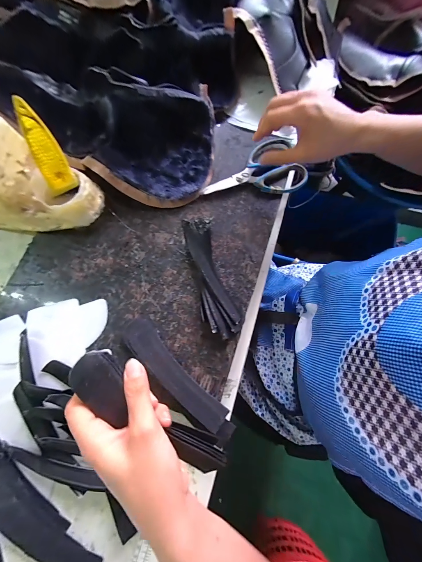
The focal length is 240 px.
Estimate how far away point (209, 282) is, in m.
0.352
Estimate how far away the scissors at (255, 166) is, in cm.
41.2
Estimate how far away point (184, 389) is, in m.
0.309
